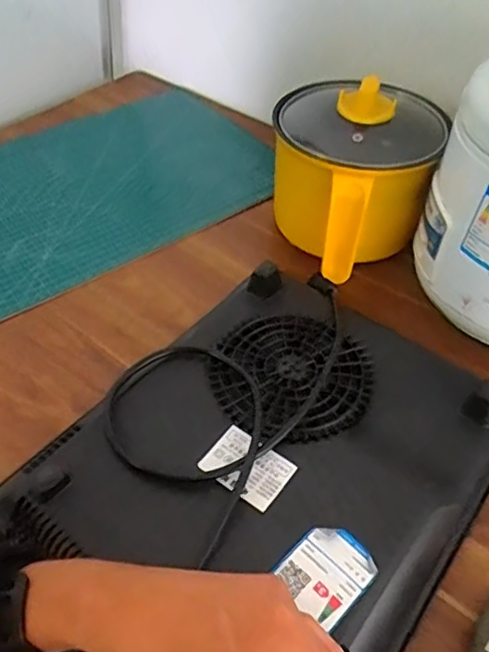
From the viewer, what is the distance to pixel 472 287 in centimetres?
48.8

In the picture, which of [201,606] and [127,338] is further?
[127,338]

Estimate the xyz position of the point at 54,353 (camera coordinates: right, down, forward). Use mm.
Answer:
(-168, 24, 507)

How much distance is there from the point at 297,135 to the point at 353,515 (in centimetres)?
37.1

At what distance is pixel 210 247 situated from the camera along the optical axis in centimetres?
60.8

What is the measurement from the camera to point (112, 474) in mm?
373

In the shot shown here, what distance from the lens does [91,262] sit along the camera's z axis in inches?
23.54

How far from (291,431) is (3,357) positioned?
275mm

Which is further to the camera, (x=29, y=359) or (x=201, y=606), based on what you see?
(x=29, y=359)

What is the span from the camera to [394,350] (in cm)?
49.8

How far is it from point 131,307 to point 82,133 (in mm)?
335

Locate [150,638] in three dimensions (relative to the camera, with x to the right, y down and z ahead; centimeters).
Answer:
(-4.2, 14.0, 25.8)

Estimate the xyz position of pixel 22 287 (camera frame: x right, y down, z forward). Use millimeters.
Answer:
(-222, -39, 574)

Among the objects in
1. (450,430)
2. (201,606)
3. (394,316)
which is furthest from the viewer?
(394,316)

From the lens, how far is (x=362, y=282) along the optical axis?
560mm

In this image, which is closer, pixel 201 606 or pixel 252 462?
pixel 201 606

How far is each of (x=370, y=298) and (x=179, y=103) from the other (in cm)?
44.1

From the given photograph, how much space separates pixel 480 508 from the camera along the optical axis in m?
0.413

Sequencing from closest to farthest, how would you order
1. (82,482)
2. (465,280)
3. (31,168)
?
1. (82,482)
2. (465,280)
3. (31,168)

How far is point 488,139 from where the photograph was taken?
445 millimetres

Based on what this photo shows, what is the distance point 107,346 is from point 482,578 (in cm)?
34.7

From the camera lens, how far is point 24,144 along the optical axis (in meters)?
0.759

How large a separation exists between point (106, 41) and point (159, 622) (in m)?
0.846
